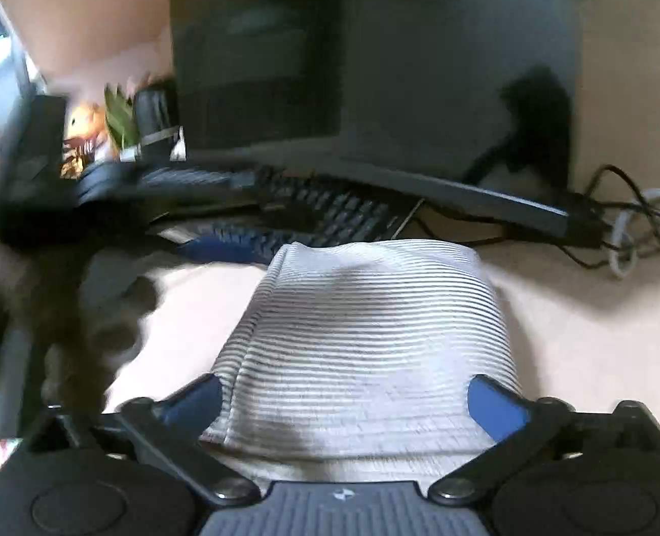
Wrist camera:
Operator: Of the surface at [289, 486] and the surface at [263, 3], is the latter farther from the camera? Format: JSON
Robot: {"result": true}
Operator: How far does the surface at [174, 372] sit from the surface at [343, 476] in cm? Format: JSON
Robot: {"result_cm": 21}
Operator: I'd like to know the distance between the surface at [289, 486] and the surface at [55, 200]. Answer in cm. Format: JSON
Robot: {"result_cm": 17}
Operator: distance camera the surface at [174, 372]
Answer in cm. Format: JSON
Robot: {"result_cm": 30}
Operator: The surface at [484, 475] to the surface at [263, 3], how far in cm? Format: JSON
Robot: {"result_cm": 49}
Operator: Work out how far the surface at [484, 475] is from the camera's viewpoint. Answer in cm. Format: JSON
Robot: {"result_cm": 6}
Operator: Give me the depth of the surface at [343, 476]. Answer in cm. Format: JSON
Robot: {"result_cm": 14}
